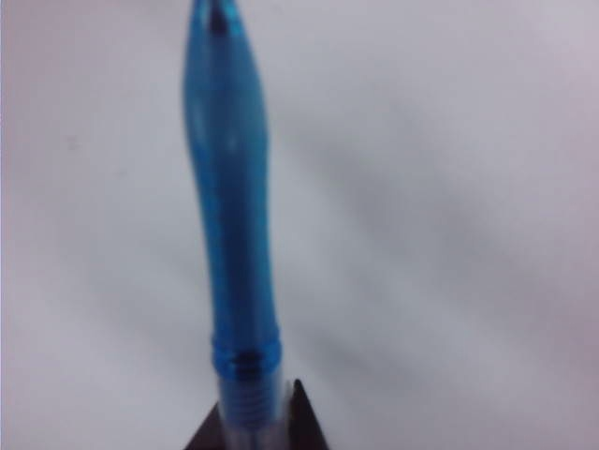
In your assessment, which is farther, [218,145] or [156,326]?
[156,326]

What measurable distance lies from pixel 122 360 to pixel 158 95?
0.098 metres

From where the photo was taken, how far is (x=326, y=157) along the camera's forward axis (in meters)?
0.127

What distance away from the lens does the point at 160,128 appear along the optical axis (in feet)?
0.431

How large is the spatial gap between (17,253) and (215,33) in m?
0.106

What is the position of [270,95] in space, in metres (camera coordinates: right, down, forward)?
(-0.010, -0.037, 0.124)

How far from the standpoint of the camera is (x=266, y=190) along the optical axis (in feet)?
0.434

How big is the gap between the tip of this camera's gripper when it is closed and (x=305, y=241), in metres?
0.052

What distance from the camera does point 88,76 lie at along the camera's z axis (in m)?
0.130

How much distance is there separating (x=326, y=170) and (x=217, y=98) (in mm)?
38

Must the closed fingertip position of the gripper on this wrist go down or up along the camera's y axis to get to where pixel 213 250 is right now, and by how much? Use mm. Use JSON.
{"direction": "up", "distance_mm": 28}

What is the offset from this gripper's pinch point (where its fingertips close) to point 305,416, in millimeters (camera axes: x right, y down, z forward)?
(9, 0, -13)

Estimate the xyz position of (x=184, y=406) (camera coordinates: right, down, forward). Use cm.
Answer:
(-4.5, 6.9, 16.2)

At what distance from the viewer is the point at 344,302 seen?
140mm

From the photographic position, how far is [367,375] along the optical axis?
5.77 inches

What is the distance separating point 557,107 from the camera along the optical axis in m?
0.114

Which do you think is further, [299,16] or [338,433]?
[338,433]

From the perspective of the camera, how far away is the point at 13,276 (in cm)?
15.6

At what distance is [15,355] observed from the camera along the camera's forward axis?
0.167m

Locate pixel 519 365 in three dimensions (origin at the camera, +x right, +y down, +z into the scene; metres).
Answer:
(0.069, 0.045, 0.137)

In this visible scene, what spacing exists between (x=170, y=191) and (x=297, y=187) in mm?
41

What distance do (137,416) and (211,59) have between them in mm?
135

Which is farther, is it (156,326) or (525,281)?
(156,326)

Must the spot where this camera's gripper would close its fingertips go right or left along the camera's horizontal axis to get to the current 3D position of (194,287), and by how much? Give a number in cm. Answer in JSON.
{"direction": "left", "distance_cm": 2.9}
